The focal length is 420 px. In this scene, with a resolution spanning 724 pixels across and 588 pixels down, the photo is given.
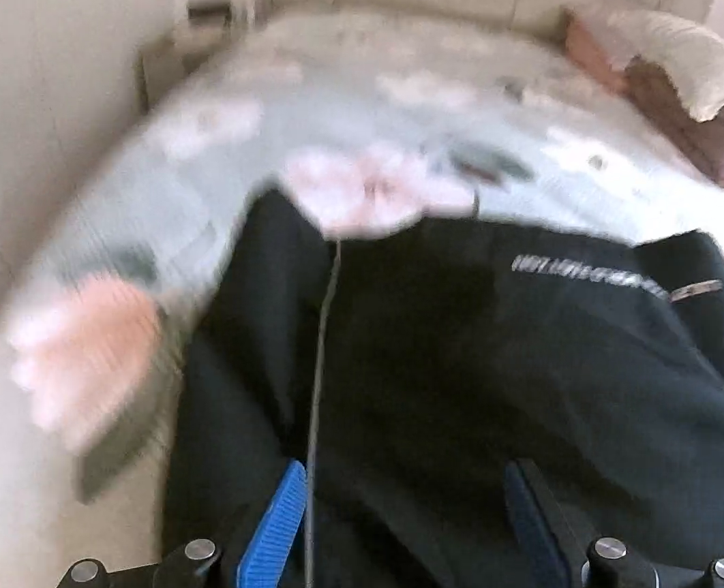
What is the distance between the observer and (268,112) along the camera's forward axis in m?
0.609

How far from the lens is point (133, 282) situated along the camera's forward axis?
13.81 inches

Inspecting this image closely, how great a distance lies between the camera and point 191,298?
341 millimetres

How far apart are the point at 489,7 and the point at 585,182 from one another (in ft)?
4.291

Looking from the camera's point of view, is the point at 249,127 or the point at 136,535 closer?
the point at 136,535

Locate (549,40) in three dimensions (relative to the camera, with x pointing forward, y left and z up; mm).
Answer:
(1426, -741, 1113)

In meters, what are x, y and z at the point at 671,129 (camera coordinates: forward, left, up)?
(0.870, -0.822, 0.498)

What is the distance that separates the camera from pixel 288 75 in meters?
0.751

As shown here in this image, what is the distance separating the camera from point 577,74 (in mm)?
1123

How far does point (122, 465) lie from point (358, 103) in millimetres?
615

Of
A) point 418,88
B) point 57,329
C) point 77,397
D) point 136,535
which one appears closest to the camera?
point 136,535

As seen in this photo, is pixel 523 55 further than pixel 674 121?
Yes

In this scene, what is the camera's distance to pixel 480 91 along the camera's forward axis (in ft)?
2.542

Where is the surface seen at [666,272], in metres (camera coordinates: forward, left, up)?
(0.246, -0.216, 0.023)

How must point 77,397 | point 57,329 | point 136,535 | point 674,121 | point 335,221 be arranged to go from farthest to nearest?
point 674,121
point 335,221
point 57,329
point 77,397
point 136,535

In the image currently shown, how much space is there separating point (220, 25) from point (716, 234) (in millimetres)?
1908

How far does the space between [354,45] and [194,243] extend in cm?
83.1

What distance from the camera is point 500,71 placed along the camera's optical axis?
93.3 cm

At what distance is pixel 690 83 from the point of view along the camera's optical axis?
741mm

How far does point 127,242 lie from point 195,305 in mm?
135

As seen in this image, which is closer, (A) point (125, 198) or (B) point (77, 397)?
(B) point (77, 397)

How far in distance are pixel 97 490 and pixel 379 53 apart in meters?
1.020

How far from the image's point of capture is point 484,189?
490 millimetres
